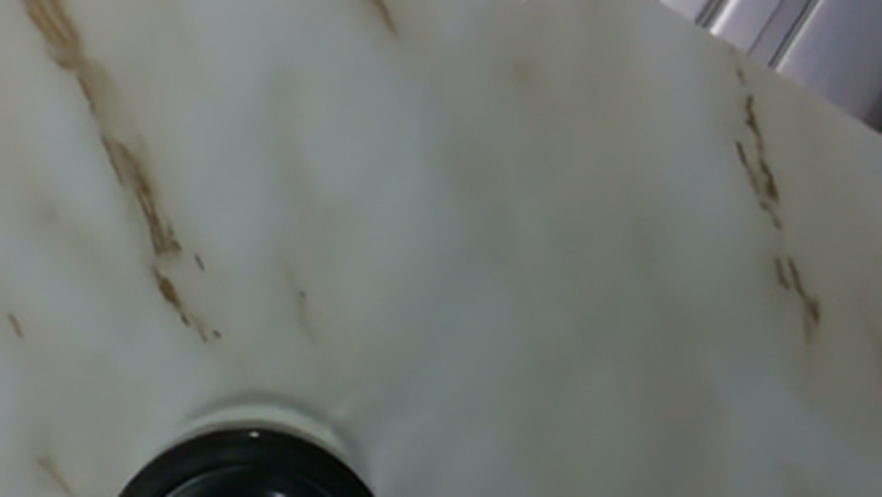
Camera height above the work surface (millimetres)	360
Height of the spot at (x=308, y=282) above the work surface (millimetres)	0
